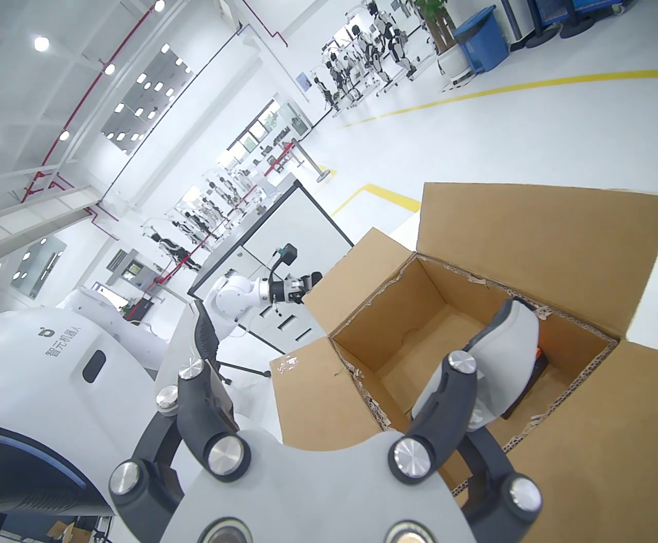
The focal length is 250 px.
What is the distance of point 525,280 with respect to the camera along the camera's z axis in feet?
0.962

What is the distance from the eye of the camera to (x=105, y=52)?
11.617 ft

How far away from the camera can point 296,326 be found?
4.227 feet

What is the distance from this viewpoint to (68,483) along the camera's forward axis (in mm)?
301

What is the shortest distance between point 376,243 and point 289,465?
517 millimetres

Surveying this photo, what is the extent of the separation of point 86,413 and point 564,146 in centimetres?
214.7

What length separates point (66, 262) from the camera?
431.3cm

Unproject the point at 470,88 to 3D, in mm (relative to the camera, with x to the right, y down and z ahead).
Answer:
(1506, -1923, 2463)

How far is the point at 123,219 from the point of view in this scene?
4854 millimetres

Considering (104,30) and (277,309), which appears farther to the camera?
(104,30)

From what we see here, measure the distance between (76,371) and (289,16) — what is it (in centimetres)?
628.5

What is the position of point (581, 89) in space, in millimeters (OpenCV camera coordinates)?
(1664, -1212, 1457)

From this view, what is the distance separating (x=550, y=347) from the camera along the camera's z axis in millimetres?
326

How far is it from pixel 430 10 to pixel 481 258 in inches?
143.35

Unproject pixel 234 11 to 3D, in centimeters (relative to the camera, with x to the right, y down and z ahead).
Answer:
(-156.1, -462.7, 405.3)

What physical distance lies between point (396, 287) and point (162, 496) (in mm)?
447

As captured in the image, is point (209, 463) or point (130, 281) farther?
point (130, 281)

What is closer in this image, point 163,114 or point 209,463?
point 209,463

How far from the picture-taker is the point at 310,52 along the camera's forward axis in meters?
4.655

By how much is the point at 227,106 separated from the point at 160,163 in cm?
172.5

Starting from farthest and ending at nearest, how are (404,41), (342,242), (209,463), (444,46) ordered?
1. (404,41)
2. (444,46)
3. (342,242)
4. (209,463)

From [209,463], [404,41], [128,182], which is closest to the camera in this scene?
[209,463]

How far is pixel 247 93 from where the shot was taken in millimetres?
4788
